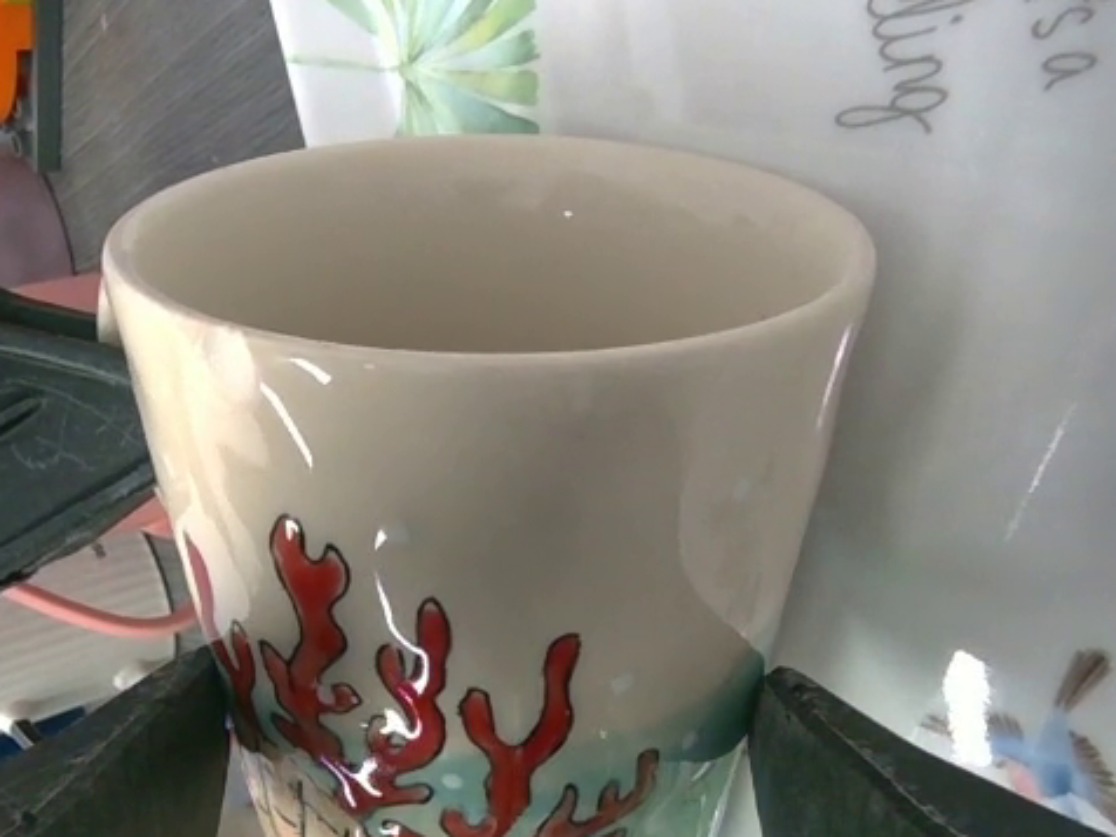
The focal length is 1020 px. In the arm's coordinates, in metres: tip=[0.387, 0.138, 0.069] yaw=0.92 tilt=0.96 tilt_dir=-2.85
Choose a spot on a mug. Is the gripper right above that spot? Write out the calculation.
Mug: at (655, 289)
Spot straight below the gripper: (494, 683)
Gap right in the picture ≈ -0.009 m, ignoring height (the point only appears right of the landing spot because of the viewpoint)
Gap up in the picture ≈ 0.053 m
Picture right, in the arm's axes = (cos(yaw), sin(yaw)) = (cos(0.92), sin(0.92)) = (0.606, 0.796)
Picture up, in the arm's axes = (-sin(yaw), cos(yaw)) = (-0.796, 0.606)
Move = gap right × picture right + gap up × picture up = -0.009 × (0.606, 0.796) + 0.053 × (-0.796, 0.606) = (-0.048, 0.025) m
Target = tip + move = (0.387, 0.138) + (-0.048, 0.025) = (0.339, 0.163) m
Distance to move = √((-0.048)² + 0.025²) = 0.054 m
Lined up (within 0.02 m)? 0.054 ≥ 0.02, so no
